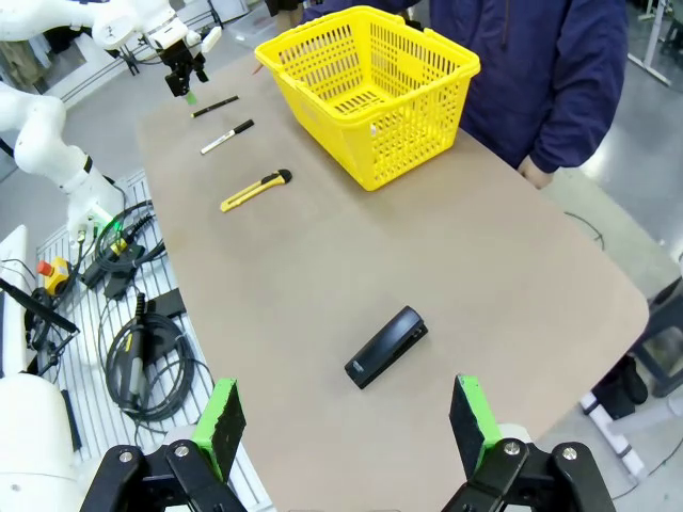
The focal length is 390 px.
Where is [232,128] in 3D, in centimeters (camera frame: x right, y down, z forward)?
(-25.3, -31.4, 83.1)

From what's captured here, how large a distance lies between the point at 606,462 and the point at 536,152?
3.668 ft

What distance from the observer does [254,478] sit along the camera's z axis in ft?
1.90

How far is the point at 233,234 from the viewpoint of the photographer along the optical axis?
25.99 inches

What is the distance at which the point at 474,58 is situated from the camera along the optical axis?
50.6 cm

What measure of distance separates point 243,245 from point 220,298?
0.10 meters

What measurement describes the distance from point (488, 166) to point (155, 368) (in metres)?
0.75

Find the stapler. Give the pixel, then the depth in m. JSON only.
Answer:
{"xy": [386, 346], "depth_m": 0.458}

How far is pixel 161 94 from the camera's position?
2.85 metres

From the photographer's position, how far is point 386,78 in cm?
74.0

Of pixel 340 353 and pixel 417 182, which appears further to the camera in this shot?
pixel 417 182

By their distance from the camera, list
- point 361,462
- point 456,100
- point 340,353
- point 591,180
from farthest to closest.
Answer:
point 591,180 → point 456,100 → point 340,353 → point 361,462

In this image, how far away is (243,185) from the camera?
721mm

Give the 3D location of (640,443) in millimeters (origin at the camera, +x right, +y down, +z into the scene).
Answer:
(1096, 654, 1001)

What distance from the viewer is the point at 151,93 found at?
291.2 cm

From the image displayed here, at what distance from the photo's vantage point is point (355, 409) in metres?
0.47

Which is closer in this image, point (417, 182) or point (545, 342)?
point (545, 342)

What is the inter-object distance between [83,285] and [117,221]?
0.20 metres
